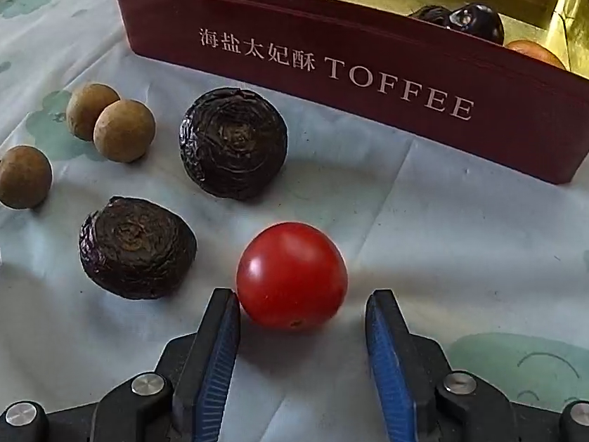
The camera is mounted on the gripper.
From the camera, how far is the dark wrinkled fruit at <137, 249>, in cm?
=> approx. 11.9 centimetres
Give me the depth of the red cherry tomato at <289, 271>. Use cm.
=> approx. 10.7 centimetres
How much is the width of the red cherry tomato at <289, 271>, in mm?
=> approx. 29 millimetres
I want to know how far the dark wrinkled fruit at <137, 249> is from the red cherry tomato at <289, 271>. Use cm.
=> approx. 4.7 centimetres
